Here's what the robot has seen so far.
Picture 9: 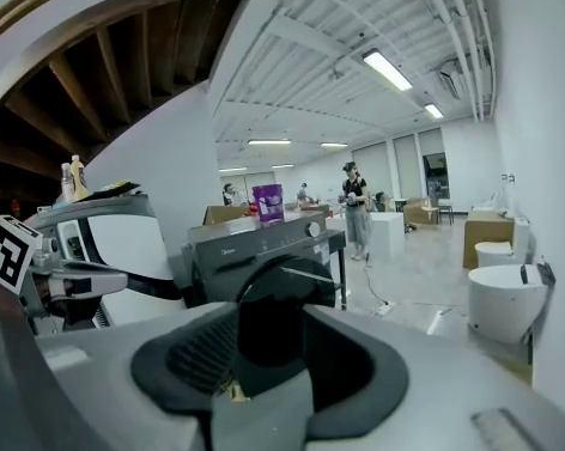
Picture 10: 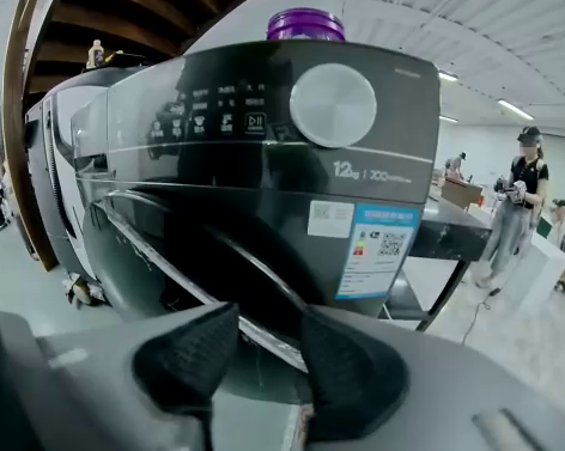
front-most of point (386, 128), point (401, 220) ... point (386, 128)
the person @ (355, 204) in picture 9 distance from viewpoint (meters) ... 2.7
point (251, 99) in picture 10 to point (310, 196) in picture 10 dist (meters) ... 0.1
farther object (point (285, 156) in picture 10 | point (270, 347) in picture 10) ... point (270, 347) in picture 10
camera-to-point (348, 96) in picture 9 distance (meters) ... 2.7
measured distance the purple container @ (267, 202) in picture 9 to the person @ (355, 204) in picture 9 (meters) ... 2.2
